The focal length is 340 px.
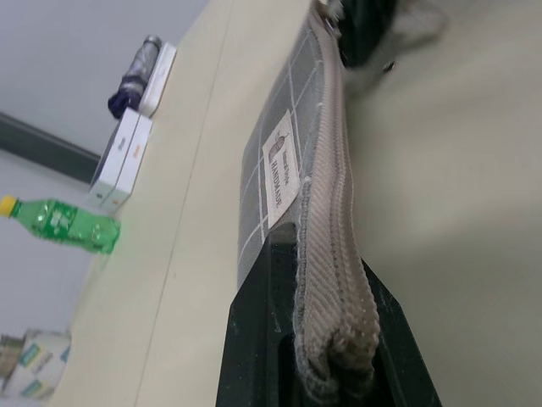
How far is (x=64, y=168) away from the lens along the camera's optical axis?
0.846 meters

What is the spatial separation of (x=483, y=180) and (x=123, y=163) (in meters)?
0.537

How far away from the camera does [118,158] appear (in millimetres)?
542

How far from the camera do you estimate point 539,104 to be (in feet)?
0.349

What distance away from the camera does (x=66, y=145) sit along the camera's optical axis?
2.711 ft

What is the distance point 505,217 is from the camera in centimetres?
10.2

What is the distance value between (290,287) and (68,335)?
554mm

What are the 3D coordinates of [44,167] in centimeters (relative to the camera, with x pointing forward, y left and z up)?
(83.9, 57.5, 10.0)

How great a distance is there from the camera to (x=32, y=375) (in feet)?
1.433

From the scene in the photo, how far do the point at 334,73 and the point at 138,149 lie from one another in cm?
51.4

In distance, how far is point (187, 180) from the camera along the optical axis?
0.352m

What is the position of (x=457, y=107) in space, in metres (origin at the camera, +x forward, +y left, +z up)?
(0.131, -0.074, 0.040)

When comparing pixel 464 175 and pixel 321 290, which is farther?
pixel 464 175

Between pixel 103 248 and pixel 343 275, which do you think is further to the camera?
pixel 103 248

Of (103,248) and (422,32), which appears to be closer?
(422,32)

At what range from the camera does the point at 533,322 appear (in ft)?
0.285

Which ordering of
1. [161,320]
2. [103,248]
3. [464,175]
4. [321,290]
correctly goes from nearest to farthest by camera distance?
[321,290] < [464,175] < [161,320] < [103,248]

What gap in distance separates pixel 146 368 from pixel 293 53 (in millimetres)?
253

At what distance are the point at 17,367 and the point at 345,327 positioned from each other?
1.778ft

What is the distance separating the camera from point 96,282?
1.651 feet

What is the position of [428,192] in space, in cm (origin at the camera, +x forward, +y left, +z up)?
(12.7, -6.0, 0.6)

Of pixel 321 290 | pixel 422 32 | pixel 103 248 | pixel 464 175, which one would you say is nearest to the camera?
pixel 321 290

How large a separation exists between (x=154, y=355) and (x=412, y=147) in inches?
9.42
